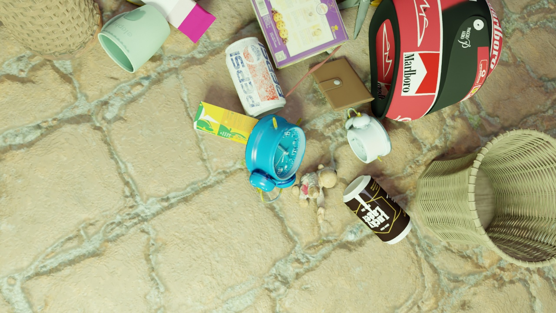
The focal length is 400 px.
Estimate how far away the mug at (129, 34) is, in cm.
71.0
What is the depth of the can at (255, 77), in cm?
74.0
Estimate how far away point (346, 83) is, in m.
0.775
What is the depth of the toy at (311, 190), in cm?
75.2
